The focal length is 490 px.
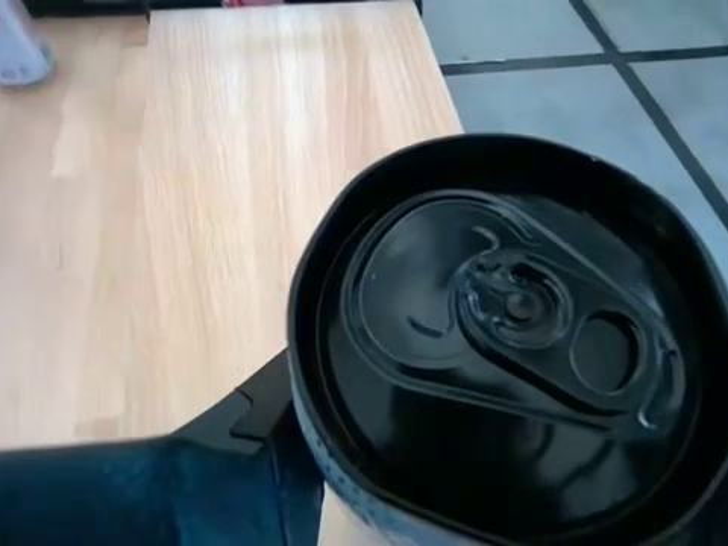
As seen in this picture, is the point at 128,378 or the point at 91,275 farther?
the point at 91,275

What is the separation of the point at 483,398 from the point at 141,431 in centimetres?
19.0

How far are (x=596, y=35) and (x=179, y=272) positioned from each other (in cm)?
226.5

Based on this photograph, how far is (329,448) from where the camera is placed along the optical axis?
6.6cm

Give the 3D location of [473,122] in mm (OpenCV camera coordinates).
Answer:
(386, -527, 1697)

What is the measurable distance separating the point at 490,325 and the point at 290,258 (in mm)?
199

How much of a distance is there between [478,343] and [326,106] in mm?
282

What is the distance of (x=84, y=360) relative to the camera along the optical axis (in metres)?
0.39

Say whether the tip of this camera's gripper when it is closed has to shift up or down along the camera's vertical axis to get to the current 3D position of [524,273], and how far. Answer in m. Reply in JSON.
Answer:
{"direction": "up", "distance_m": 0.019}

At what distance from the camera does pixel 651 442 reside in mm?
63

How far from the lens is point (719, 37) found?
2.00 meters

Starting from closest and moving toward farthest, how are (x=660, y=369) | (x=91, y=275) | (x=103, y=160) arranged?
(x=660, y=369)
(x=91, y=275)
(x=103, y=160)

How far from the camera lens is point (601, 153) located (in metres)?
1.61

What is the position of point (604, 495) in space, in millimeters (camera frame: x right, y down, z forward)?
(31, 29, 61)

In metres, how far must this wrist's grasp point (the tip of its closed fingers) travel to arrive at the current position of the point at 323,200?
0.19

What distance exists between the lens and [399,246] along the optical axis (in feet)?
0.25

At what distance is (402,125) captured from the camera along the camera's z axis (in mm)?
314

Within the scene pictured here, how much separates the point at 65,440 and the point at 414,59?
0.36 m

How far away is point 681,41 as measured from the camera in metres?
1.98

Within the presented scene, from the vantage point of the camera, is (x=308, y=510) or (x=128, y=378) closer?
(x=308, y=510)

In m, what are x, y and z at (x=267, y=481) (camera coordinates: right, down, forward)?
(-0.013, 0.028, 0.067)

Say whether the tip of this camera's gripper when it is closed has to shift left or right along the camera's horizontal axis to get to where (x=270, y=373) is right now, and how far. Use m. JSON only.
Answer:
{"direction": "left", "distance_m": 0.036}

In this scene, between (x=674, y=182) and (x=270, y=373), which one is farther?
(x=674, y=182)

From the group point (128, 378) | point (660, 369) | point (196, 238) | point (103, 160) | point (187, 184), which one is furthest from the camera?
point (103, 160)

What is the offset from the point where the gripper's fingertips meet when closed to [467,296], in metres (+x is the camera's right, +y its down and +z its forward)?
(-0.005, -0.015, -0.036)

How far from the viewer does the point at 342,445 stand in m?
0.07

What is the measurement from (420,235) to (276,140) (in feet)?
0.81
